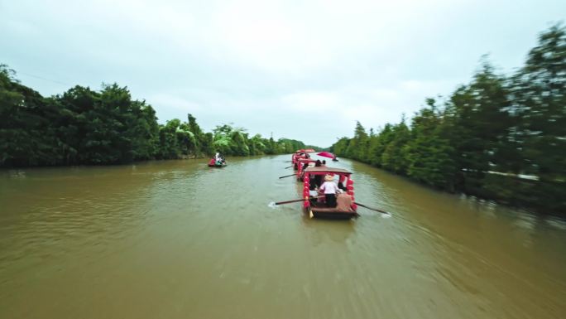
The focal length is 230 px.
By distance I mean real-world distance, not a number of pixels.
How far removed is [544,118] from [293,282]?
10.0 m

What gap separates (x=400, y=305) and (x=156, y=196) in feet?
37.0

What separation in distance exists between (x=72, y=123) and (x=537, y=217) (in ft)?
117

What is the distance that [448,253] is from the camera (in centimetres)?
615

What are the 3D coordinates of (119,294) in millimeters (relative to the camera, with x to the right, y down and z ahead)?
(-2728, 2252, 3811)

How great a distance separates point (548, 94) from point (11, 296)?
14.9m

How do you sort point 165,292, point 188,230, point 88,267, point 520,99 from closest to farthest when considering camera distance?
point 165,292 → point 88,267 → point 188,230 → point 520,99

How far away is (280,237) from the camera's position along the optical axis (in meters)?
6.79

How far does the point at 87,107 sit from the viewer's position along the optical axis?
24281mm

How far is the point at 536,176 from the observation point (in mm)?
8156

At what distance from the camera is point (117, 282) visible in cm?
420

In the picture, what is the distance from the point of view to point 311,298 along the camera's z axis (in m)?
3.89

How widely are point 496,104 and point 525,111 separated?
4.63ft

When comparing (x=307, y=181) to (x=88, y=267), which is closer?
(x=88, y=267)

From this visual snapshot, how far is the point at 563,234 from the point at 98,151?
114 feet

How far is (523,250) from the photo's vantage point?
6484mm

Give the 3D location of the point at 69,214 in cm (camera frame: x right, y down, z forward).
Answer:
(-767, 197, 822)

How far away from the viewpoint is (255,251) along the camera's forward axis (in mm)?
5762

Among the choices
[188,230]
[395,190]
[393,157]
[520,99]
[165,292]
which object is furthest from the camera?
[393,157]

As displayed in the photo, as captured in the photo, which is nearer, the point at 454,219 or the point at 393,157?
the point at 454,219

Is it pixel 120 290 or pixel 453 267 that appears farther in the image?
pixel 453 267

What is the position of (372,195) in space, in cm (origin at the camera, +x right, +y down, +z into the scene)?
(541, 220, 1377)

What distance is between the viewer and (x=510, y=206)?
11406mm
